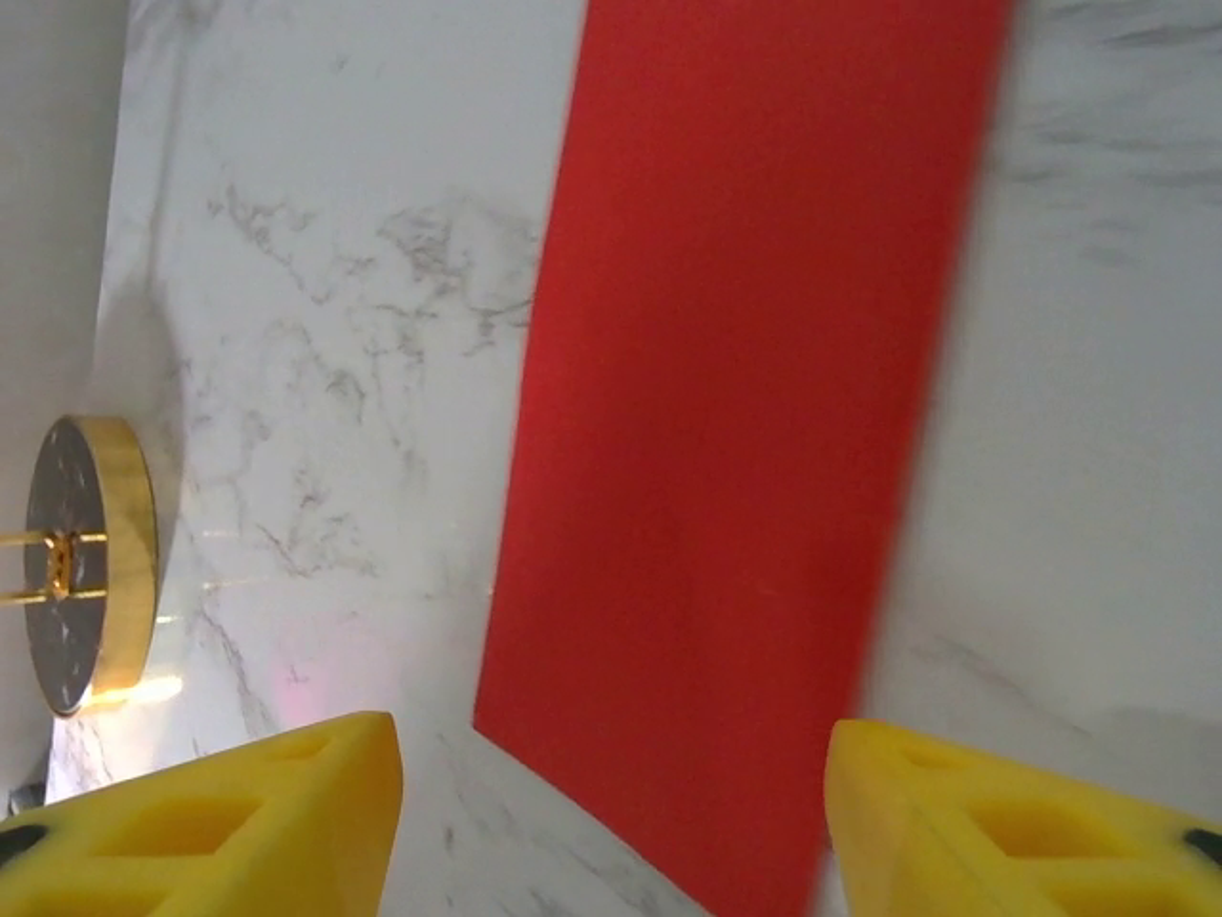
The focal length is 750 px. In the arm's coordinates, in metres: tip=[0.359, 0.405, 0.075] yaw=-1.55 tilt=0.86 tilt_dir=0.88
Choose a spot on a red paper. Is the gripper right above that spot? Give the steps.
Red paper: at (770, 161)
Where the gripper would land: (820, 686)
Error right in the image ≈ -0.006 m
Error up in the image ≈ 0.098 m
Image right, in the arm's axes = (cos(yaw), sin(yaw)) = (cos(-1.55), sin(-1.55)) = (0.021, -1.000)
Image up, in the arm's axes = (-sin(yaw), cos(yaw)) = (1.000, 0.021)
Move = error right × image right + error up × image up = -0.006 × (0.021, -1.000) + 0.098 × (1.000, 0.021) = (0.098, 0.008) m
Target = tip + move = (0.359, 0.405) + (0.098, 0.008) = (0.457, 0.413) m
Length of the move = √(0.098² + 0.008²) = 0.098 m
Lined up (within 0.02 m)? 0.098 ≥ 0.02, so no
